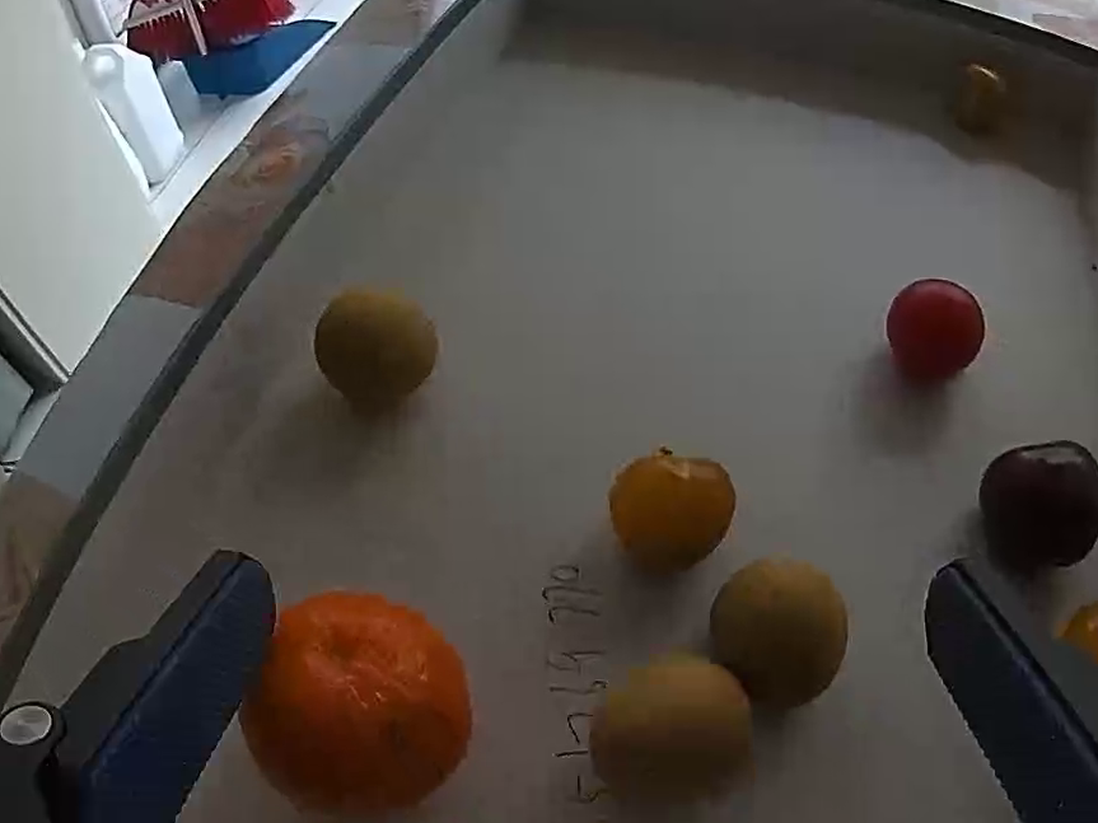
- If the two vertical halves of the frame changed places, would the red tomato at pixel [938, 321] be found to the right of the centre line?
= no
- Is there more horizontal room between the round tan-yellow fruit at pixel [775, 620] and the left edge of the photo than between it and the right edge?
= yes
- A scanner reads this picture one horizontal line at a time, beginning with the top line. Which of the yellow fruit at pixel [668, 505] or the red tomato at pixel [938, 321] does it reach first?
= the red tomato
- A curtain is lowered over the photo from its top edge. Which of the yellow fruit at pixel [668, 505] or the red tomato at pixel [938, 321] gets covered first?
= the red tomato
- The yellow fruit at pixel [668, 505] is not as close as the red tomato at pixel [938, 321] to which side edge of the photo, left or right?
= right
